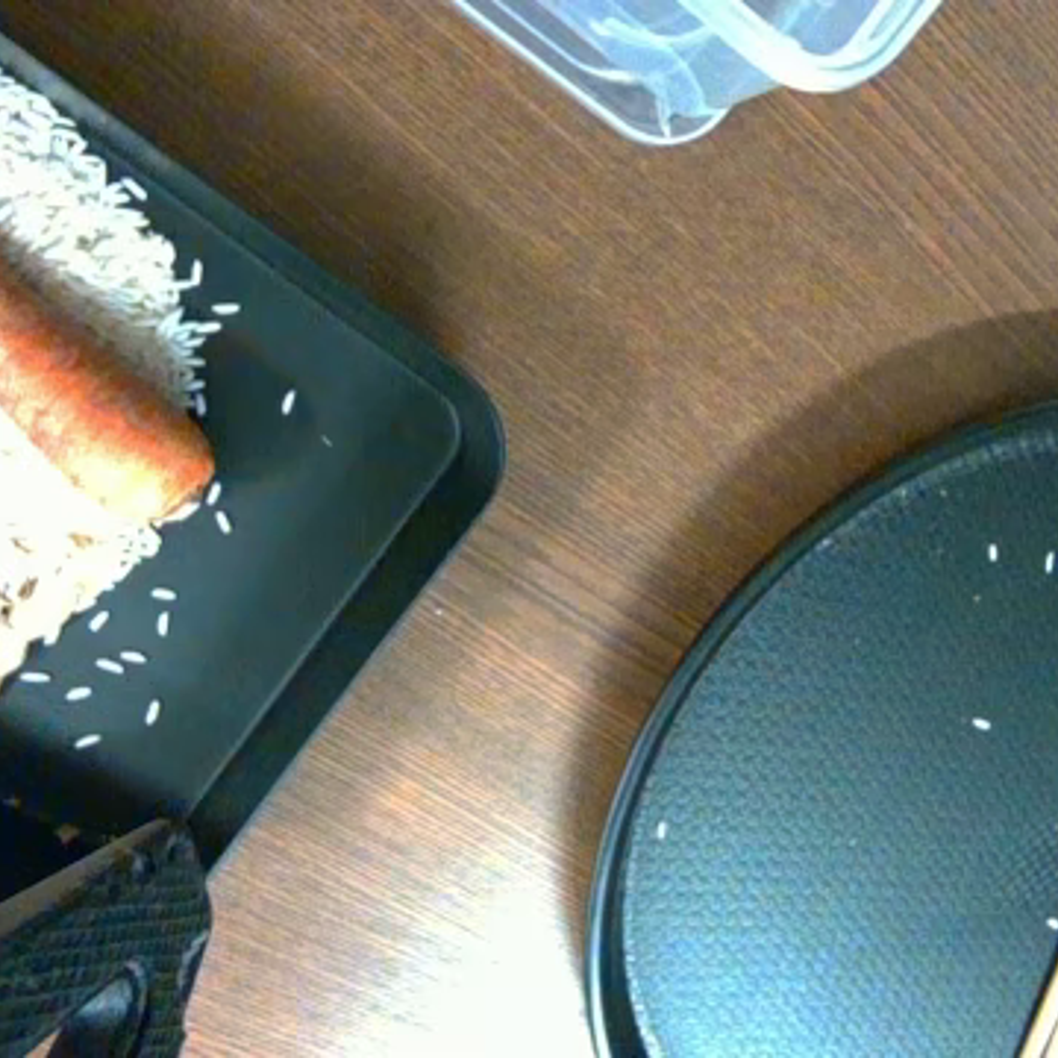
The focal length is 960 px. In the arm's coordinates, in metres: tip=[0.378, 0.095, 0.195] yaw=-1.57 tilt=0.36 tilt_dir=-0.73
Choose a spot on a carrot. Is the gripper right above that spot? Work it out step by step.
Carrot: pixel (127, 445)
Going straight down, the gripper lands at: (505, 516)
Error right in the picture ~ -0.092 m
Error up in the picture ~ 0.026 m
Picture right, in the arm's axes = (cos(yaw), sin(yaw)) = (cos(-1.57), sin(-1.57)) = (0.001, -1.000)
Picture up, in the arm's axes = (-sin(yaw), cos(yaw)) = (1.000, 0.001)
Move = error right * picture right + error up * picture up = -0.092 * (0.001, -1.000) + 0.026 * (1.000, 0.001) = (0.026, 0.092) m
Goal = tip + move = (0.378, 0.095) + (0.026, 0.092) = (0.404, 0.187) m
Length of the move = sqrt(0.026**2 + 0.092**2) = 0.096 m
Lined up (within 0.02 m)? 0.096 >= 0.02, so no
